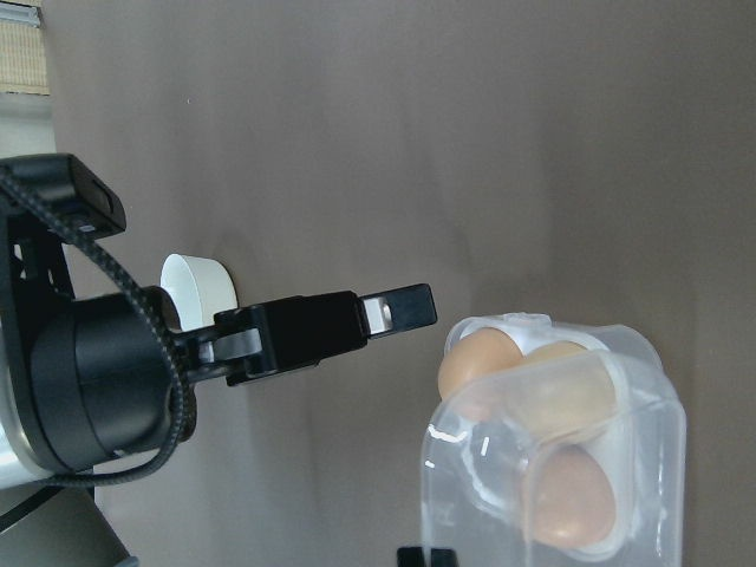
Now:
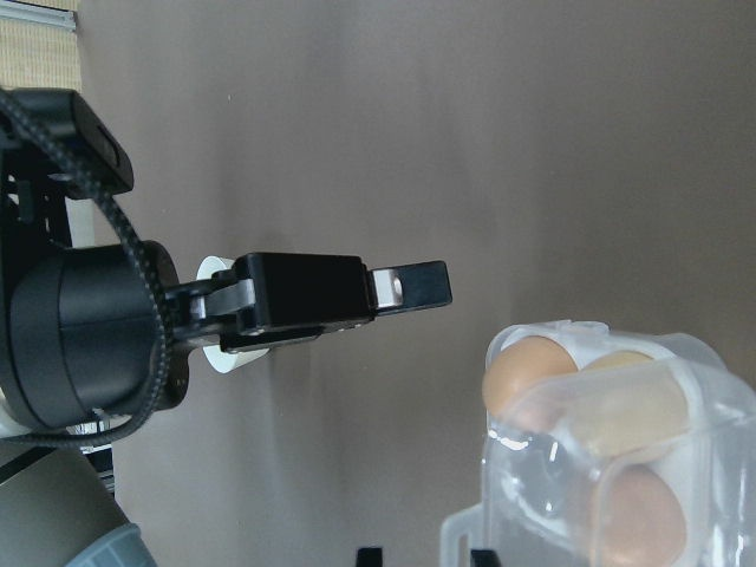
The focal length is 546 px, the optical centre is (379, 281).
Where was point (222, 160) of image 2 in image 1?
[186, 161]
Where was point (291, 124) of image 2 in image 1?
[248, 131]
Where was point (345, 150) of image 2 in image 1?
[296, 158]
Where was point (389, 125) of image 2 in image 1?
[333, 137]
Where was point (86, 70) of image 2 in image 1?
[52, 67]
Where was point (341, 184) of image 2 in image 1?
[294, 189]
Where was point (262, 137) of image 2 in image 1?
[222, 142]
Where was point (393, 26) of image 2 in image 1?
[334, 48]
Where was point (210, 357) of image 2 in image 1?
hidden
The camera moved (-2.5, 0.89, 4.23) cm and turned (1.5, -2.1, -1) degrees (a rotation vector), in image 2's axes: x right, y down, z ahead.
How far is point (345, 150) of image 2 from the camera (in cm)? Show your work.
Match in image 1: (296, 158)
Lens distortion: small
Without the rotation = (296, 158) rotated by (-1.5, 2.1, 1) degrees = (319, 172)
Disparity in x = 319 − 345 = -26 px
Pixels from centre = 319 − 379 = -60 px
Depth = (focal length × move right − pixels from centre × move ahead) ÷ disparity = (546 × (-2.5) − (-60) × 4.23) ÷ (-26) = (-1365 − (-253.8)) ÷ (-26) = -1111.2 ÷ (-26) = 42.7 cm
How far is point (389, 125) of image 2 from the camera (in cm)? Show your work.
Match in image 1: (333, 137)
Lens distortion: small
Without the rotation = (333, 137) rotated by (-1.5, 2.1, 1) degrees = (356, 152)
Disparity in x = 356 − 389 = -33 px
Pixels from centre = 356 − 379 = -23 px
Depth = (focal length × move right − pixels from centre × move ahead) ÷ disparity = (546 × (-2.5) − (-23) × 4.23) ÷ (-33) = (-1365 − (-97.29)) ÷ (-33) = -1267.71 ÷ (-33) = 38.4 cm
